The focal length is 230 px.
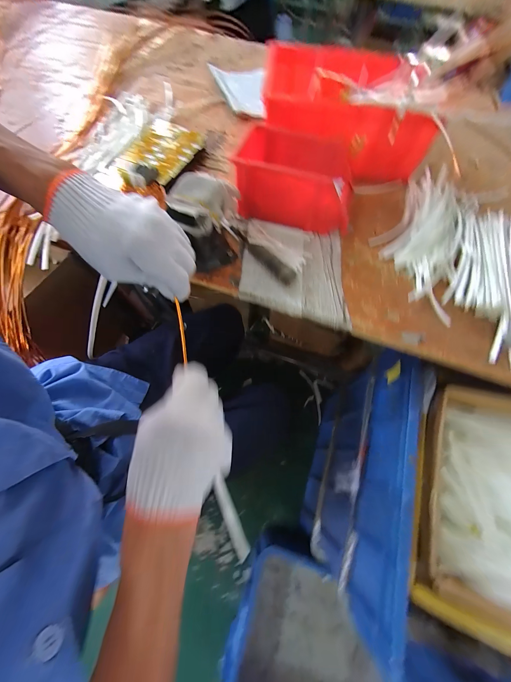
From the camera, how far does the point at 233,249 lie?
0.470 m

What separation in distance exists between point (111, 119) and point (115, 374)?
704 mm

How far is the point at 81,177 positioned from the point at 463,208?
73.6cm

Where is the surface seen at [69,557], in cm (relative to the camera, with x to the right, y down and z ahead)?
(-17.3, 20.1, 22.2)

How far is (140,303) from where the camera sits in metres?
1.010

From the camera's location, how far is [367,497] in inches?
20.58

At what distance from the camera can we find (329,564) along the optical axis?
678 mm

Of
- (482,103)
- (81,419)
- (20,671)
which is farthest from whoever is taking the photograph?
(482,103)

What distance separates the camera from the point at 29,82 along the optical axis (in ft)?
2.540

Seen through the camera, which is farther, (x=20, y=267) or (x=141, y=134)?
(x=141, y=134)

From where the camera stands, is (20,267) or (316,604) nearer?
(20,267)

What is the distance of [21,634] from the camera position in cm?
16.9

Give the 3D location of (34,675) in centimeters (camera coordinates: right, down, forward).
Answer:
(-14.9, 22.4, 16.1)

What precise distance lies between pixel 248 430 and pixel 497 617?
1.033 meters

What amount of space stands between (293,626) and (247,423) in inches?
29.34

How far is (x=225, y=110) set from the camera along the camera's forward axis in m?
0.688

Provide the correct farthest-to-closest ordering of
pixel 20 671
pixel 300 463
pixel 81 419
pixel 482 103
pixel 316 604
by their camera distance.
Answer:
pixel 300 463 > pixel 316 604 > pixel 482 103 > pixel 81 419 > pixel 20 671

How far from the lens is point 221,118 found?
2.263 feet

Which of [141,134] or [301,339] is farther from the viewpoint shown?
[301,339]

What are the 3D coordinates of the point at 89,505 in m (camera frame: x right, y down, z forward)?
(-0.193, 0.190, 0.275)

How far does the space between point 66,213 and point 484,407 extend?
2.382ft

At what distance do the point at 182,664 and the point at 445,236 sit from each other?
1436 mm

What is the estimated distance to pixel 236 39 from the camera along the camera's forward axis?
94.8cm
